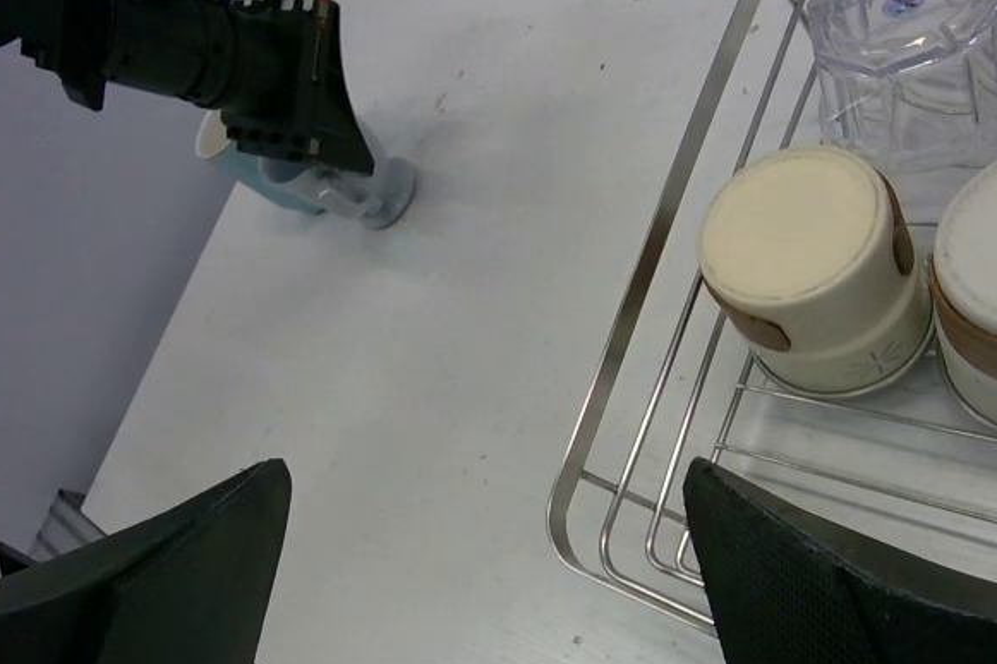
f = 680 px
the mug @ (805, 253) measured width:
0.065 metres.
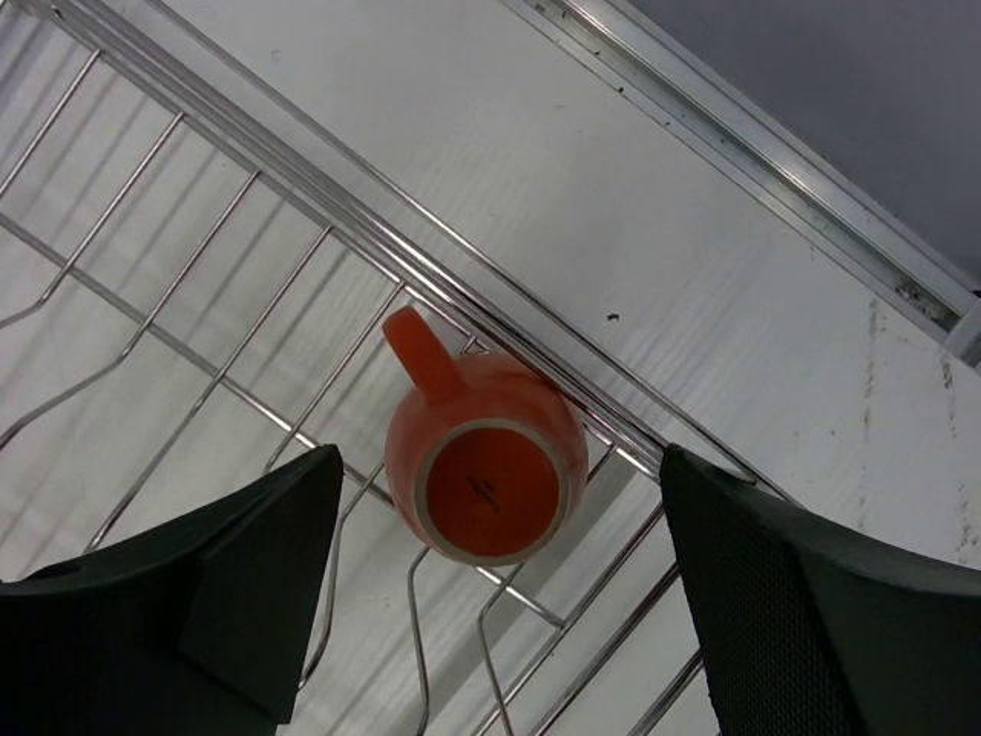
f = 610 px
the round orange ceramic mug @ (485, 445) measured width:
0.056 metres.
